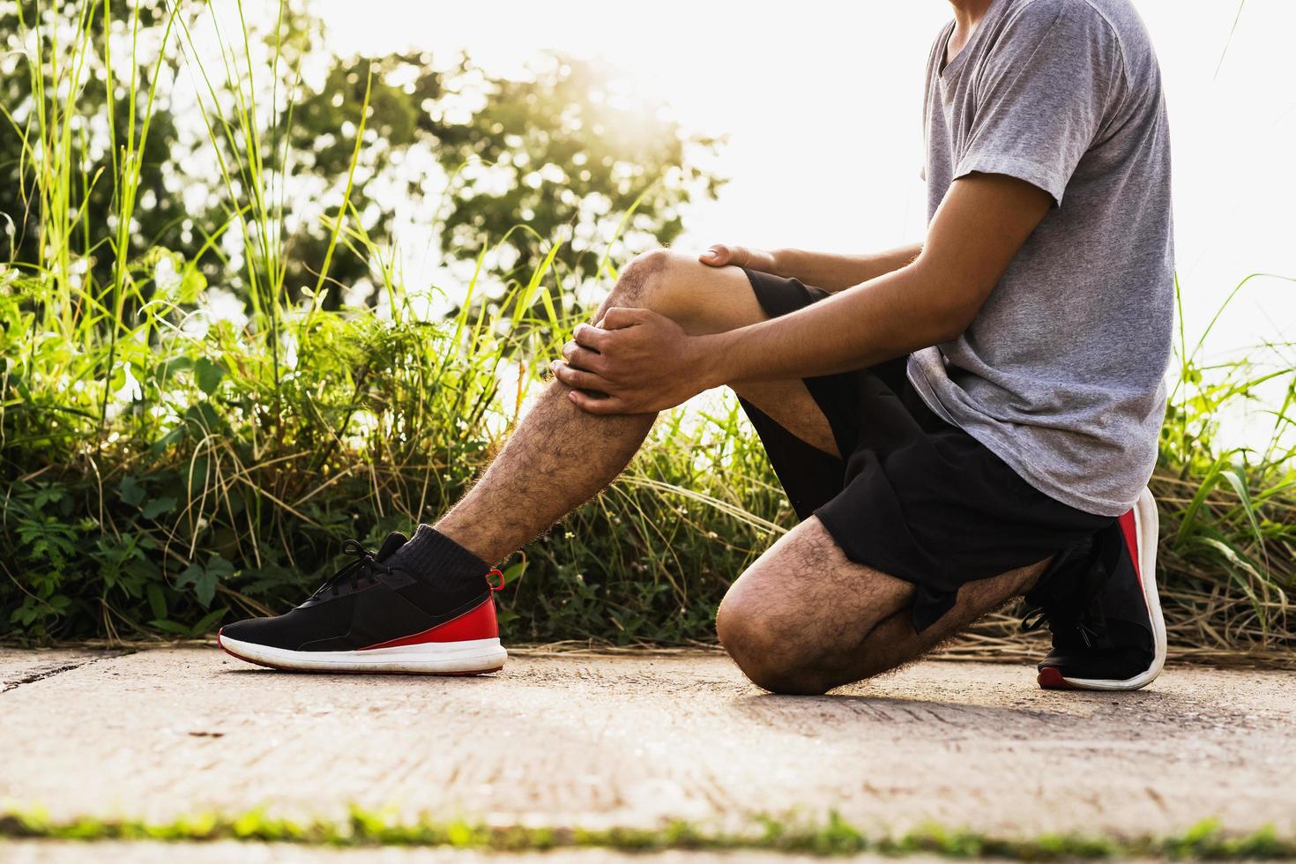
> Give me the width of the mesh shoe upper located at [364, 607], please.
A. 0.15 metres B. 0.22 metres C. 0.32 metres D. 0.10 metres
D.
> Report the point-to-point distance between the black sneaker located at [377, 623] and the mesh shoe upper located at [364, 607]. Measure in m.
0.02 metres
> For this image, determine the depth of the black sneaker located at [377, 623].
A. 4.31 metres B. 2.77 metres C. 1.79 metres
C.
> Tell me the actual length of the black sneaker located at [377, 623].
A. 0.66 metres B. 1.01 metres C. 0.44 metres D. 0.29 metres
D.
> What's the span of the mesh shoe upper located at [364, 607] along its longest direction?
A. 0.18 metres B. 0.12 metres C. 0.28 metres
C.
